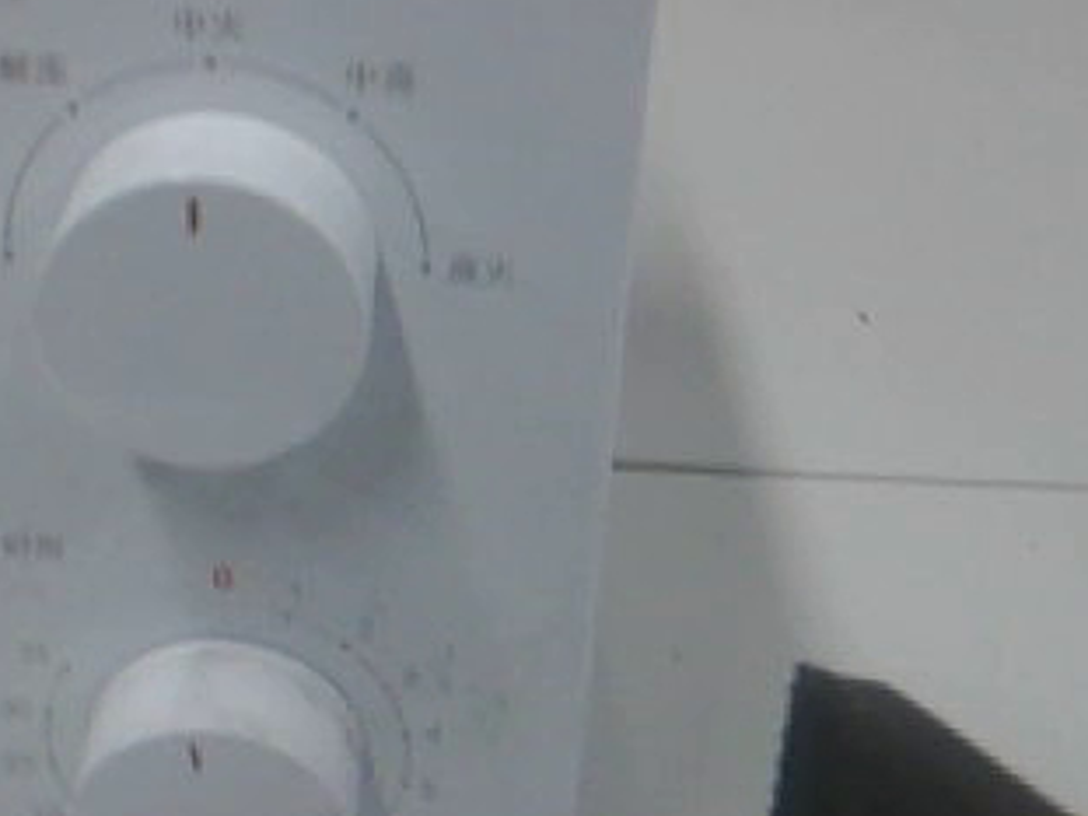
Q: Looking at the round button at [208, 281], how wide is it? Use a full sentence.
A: The physical width of the round button at [208, 281] comes out to 3.5 cm.
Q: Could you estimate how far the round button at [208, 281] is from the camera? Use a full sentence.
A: From the lens, the round button at [208, 281] is about 18.3 cm away.
